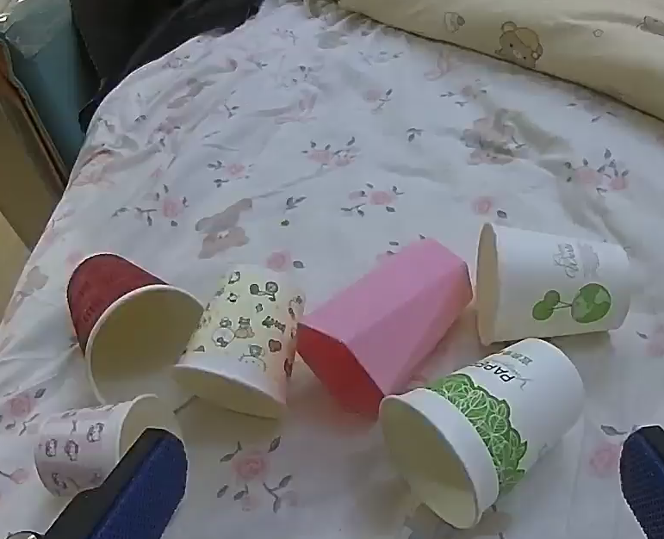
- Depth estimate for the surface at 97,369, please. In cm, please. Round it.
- 29 cm
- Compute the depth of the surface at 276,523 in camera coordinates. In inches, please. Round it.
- 10 in
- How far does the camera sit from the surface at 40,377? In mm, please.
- 364 mm
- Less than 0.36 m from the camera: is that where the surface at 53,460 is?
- yes
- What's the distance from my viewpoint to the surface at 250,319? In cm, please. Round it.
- 28 cm
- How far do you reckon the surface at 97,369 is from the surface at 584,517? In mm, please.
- 274 mm
